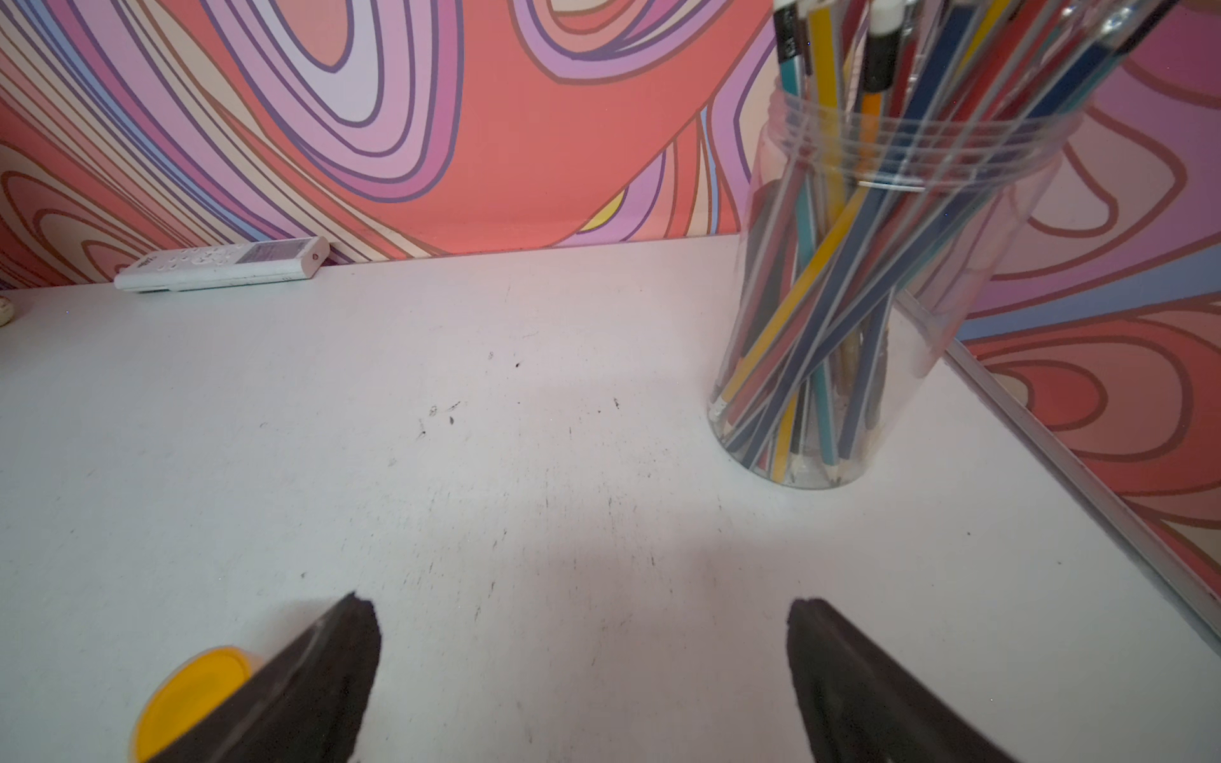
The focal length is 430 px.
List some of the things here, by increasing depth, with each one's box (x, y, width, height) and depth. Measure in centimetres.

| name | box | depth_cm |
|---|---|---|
| pencil | [840, 0, 230, 458] | 9.6 |
| pencil | [743, 0, 238, 464] | 9.6 |
| pencil | [886, 0, 45, 118] | 9.9 |
| pencil | [780, 0, 65, 485] | 11.4 |
| pencil | [771, 0, 46, 483] | 13.0 |
| clear plastic jar | [709, 88, 370, 400] | 13.2 |
| yellow cup | [130, 647, 131, 116] | 13.4 |
| pencil | [838, 0, 67, 460] | 16.0 |
| white remote control | [114, 237, 215, 55] | 36.3 |

